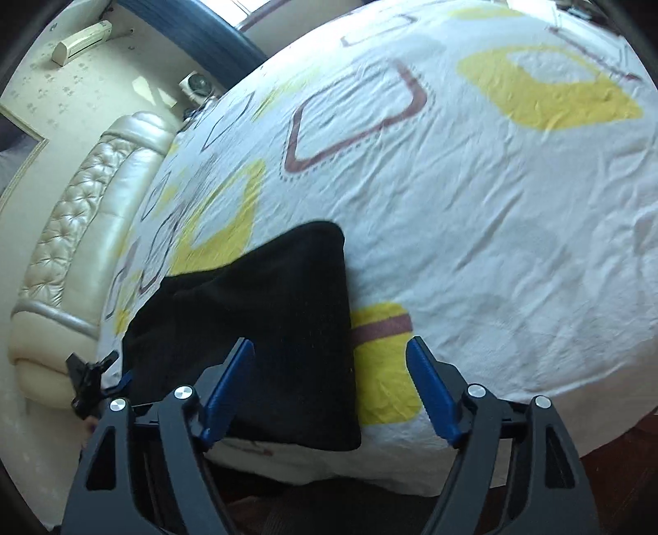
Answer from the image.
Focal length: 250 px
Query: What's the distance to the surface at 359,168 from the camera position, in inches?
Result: 9.7 inches
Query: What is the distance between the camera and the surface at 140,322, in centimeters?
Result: 37.6 centimeters
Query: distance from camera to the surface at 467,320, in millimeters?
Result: 142 millimeters
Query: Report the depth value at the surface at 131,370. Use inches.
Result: 15.4 inches
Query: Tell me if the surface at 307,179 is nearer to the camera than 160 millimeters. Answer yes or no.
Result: No
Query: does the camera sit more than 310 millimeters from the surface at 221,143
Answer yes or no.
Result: Yes
